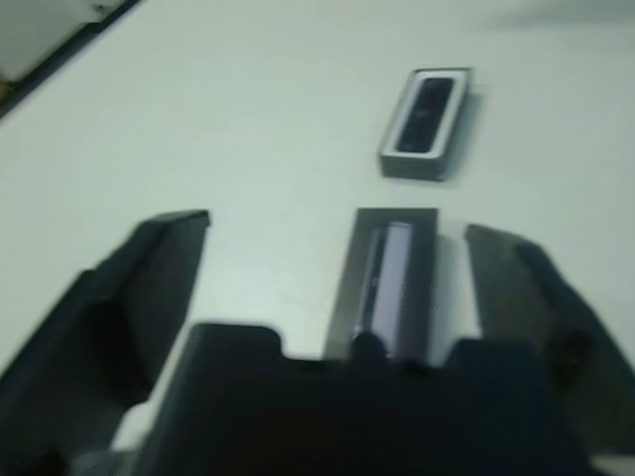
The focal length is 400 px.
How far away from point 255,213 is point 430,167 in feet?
0.456

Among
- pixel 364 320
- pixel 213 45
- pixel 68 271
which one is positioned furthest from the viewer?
pixel 213 45

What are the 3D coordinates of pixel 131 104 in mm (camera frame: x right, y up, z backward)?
(-211, 151, -471)

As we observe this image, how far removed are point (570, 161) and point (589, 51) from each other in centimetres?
13.0

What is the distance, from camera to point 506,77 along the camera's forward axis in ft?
1.110

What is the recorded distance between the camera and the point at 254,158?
359 mm

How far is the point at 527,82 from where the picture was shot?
328mm

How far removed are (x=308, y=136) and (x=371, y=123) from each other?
0.186ft

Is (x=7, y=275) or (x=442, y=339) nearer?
(x=442, y=339)

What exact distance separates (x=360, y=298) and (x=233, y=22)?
452 mm

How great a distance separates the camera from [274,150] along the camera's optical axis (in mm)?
359

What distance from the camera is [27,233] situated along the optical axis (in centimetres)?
38.0

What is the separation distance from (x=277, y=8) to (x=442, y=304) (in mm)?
450

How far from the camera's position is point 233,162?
363 mm

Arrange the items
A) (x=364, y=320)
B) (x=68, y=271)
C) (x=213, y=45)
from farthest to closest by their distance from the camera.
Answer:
(x=213, y=45) > (x=68, y=271) > (x=364, y=320)

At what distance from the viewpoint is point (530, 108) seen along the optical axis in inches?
12.22

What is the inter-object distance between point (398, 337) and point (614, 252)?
13.9 centimetres

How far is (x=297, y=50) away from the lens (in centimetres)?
44.7

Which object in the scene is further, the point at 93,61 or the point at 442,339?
the point at 93,61

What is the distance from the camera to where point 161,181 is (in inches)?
14.72

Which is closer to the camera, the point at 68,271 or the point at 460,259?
the point at 460,259

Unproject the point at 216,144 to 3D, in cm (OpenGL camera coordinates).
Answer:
(-9.5, 8.7, -38.3)

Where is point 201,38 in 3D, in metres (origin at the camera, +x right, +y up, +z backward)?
(-0.146, 0.251, -0.522)
